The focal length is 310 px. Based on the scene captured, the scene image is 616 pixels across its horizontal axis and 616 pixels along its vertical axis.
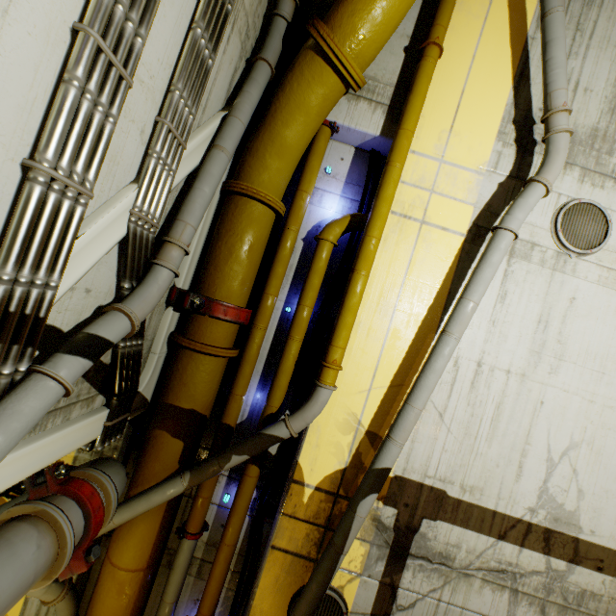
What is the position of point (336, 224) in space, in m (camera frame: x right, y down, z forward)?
(0.41, -1.21, 4.47)

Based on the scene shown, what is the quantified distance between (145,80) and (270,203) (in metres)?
1.93

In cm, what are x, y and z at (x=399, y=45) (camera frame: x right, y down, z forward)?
(135, -386, 454)

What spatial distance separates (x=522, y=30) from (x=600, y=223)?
307cm

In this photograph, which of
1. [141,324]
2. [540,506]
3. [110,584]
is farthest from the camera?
[540,506]

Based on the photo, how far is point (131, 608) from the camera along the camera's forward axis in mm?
4066

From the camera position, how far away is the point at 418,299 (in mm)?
4398

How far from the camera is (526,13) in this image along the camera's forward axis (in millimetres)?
4562

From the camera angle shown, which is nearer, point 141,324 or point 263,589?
point 141,324

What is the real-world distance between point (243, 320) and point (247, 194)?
5.56 ft

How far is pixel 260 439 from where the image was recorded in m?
3.93

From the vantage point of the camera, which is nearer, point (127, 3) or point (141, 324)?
point (127, 3)

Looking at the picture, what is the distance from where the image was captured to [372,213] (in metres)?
4.07

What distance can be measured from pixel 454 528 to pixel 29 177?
5.84 m

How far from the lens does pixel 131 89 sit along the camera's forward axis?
238 centimetres

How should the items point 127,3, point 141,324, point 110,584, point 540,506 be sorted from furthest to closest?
point 540,506 → point 110,584 → point 141,324 → point 127,3

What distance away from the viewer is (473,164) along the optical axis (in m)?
4.48

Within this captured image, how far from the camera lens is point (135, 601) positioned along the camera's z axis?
13.4 ft

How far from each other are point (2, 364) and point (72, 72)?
1797mm

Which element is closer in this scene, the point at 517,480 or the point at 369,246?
the point at 369,246

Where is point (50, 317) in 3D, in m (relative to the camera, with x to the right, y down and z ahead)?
(-1.93, 0.07, 2.31)

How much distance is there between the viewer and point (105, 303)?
288 centimetres

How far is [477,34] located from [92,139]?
18.1ft
